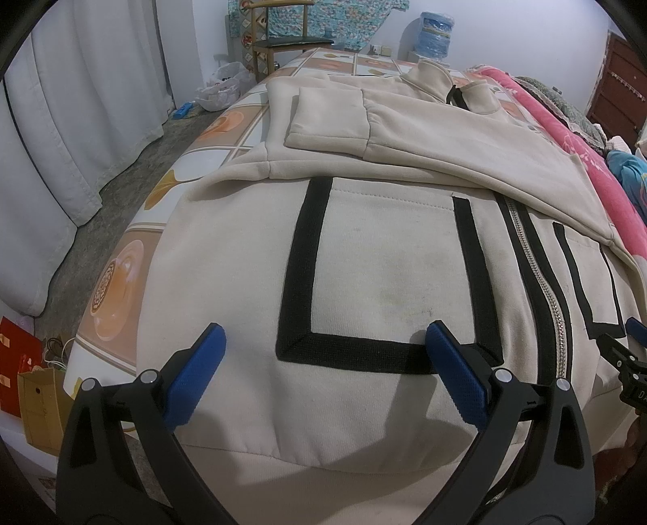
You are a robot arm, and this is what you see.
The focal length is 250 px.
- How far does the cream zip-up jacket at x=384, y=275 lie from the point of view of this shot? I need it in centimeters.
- The camera is 12.9 centimeters from the cream zip-up jacket at x=384, y=275.
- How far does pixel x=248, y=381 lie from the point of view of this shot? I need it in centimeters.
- The camera is 9.8 centimeters from pixel x=248, y=381.
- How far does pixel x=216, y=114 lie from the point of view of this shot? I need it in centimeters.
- The camera is 125.8 centimeters from pixel x=216, y=114.
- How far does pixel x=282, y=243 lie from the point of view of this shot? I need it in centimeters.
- The camera is 13.7 centimeters from pixel x=282, y=243.
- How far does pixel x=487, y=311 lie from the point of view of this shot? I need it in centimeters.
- The camera is 11.7 centimeters from pixel x=487, y=311.
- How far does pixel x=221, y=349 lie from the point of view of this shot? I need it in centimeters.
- The camera is 10.1 centimeters from pixel x=221, y=349.
